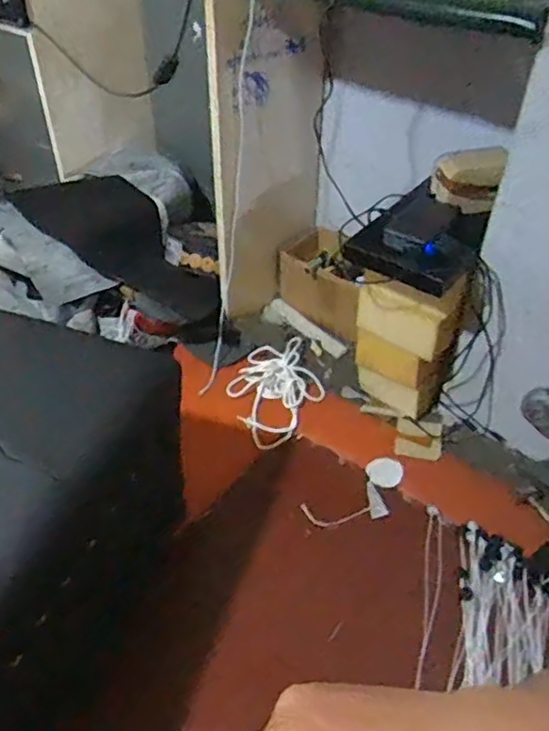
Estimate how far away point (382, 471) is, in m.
1.101
